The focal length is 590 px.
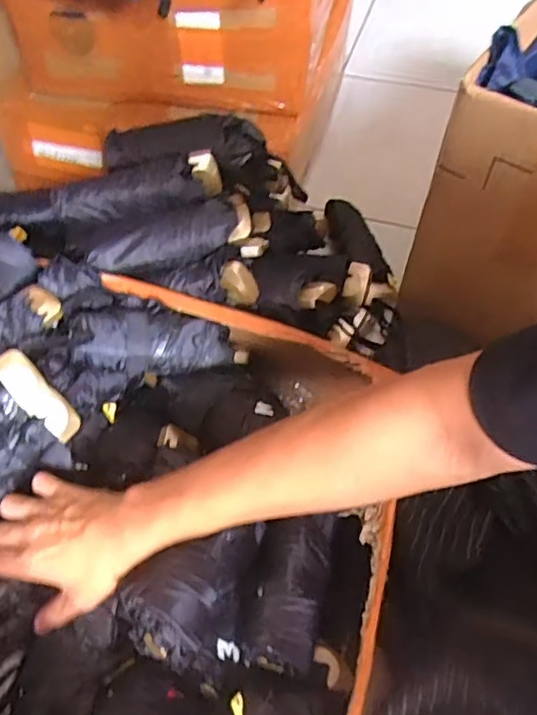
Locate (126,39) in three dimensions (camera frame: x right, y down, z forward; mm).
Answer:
(-168, -370, 689)

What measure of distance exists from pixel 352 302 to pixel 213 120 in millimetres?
251

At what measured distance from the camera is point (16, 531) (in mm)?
441

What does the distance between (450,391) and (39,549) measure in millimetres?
312

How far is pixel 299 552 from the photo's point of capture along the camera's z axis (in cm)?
47.6

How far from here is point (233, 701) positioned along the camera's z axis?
403 millimetres

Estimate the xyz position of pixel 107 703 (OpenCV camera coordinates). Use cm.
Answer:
(-12.3, 26.2, 43.5)

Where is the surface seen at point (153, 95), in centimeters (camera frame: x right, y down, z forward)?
(-14.8, -33.3, 75.3)

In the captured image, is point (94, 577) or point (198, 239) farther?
point (198, 239)

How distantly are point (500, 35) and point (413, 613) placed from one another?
50.0 centimetres

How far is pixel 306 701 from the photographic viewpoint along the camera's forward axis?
1.381 feet

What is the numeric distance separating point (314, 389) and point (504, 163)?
26.6 cm

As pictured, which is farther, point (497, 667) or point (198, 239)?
point (198, 239)

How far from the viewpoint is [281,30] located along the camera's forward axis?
667mm

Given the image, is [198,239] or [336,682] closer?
[336,682]

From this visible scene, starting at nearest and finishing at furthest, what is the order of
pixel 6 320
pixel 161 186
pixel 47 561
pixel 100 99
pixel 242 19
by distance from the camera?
pixel 47 561
pixel 6 320
pixel 161 186
pixel 242 19
pixel 100 99

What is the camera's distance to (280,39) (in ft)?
2.212

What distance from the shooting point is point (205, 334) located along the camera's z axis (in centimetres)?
54.7

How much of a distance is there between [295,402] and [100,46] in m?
0.481

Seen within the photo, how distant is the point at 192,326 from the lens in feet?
1.786

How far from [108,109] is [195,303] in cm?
37.0

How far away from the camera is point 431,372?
34.0cm

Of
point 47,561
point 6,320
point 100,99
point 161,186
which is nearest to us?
point 47,561
